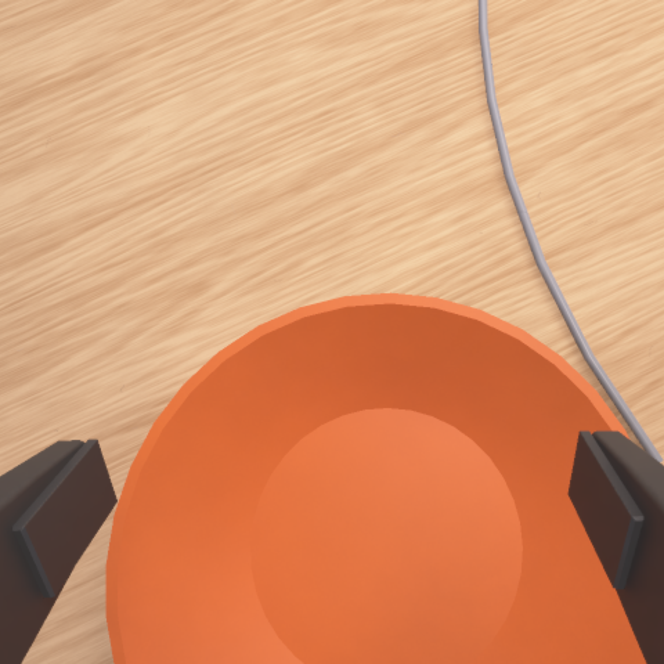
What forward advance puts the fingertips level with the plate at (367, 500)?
Approx. 0.031 m

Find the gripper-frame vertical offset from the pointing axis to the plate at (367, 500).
0.039 m down

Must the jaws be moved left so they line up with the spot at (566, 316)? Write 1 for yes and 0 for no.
0

